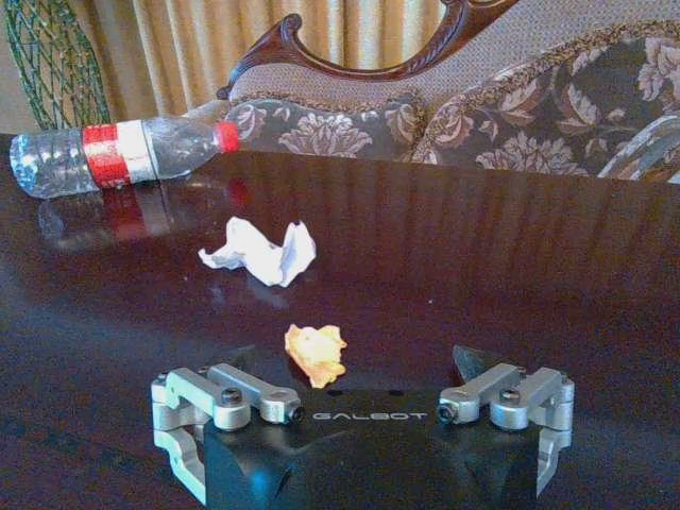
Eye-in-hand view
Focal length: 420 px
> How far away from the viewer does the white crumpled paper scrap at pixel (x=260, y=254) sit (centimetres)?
The camera is 27.8 cm from the white crumpled paper scrap at pixel (x=260, y=254).
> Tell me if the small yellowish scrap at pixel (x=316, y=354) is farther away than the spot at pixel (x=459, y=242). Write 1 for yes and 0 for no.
0
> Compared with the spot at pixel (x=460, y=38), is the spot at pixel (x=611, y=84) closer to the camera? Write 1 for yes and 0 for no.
1
